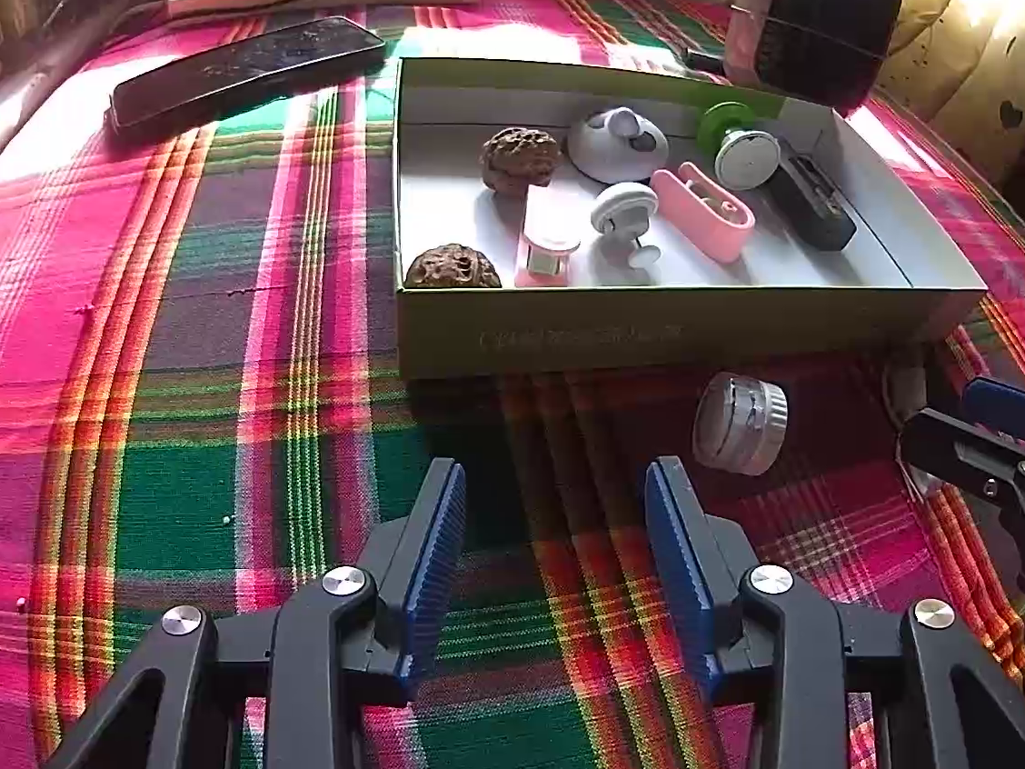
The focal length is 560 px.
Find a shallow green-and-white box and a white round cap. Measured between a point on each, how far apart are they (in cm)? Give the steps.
Shallow green-and-white box: at (643, 332), depth ≈ 15.8 cm
White round cap: at (741, 424), depth ≈ 14.0 cm
Offset in the image plane ≈ 3.3 cm
Depth offset = 15.8 - 14.0 = 1.8 cm
Total distance = √(offset in the image plane² + depth offset²) = √(3.3² + 1.8²) = 3.8 cm
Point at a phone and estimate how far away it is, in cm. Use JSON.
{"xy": [244, 72], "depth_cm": 24.2}
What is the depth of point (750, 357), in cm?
18.2
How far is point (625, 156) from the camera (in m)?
0.228
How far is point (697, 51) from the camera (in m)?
0.374
